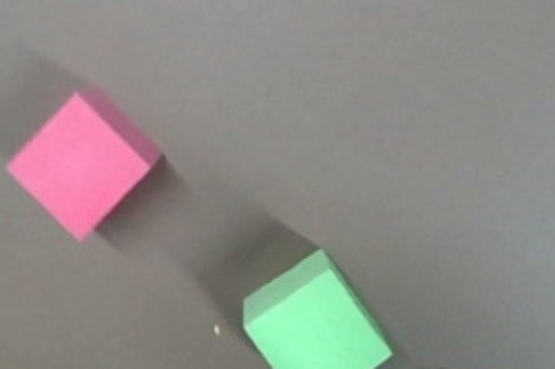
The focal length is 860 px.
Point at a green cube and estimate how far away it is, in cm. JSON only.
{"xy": [306, 319], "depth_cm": 47.4}
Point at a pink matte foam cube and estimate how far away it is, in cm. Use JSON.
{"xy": [89, 153], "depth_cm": 47.5}
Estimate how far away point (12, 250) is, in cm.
54.3
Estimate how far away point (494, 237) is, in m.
0.526
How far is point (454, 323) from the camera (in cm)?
53.0
